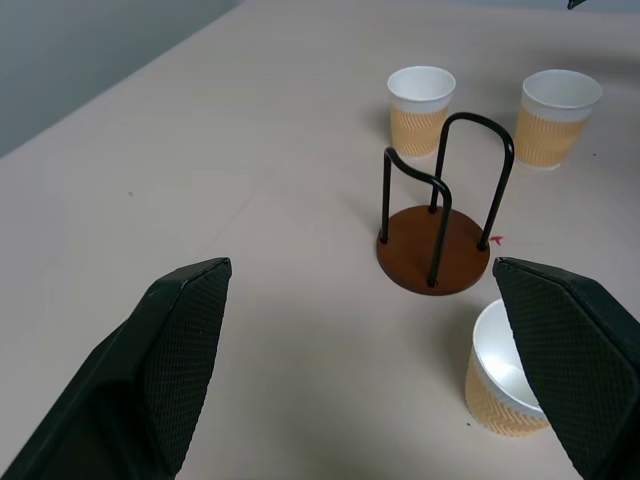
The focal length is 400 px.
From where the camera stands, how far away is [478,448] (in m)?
0.268

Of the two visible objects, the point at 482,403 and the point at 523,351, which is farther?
the point at 482,403

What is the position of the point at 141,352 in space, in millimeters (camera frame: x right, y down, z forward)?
(-28, 17, 61)

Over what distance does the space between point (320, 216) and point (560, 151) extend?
265mm

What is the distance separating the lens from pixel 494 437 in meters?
0.271

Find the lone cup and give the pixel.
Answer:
[505,384]

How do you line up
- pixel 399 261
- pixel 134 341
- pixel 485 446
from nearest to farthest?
pixel 134 341
pixel 485 446
pixel 399 261

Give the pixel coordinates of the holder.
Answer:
(435, 245)

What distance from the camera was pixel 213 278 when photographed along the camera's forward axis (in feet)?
0.295

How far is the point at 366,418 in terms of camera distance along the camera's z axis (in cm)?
28.8

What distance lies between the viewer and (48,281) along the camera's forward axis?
16.18 inches

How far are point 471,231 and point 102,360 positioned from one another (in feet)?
1.200

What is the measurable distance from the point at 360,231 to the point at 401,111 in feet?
0.451

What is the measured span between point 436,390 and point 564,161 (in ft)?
1.029

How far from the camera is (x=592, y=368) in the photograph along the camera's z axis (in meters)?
0.067

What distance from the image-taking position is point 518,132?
1.408ft

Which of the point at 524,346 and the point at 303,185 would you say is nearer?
the point at 524,346

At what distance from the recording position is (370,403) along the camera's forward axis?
0.967 ft

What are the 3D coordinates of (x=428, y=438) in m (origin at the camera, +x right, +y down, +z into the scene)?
(0.076, 0.139, 0.276)
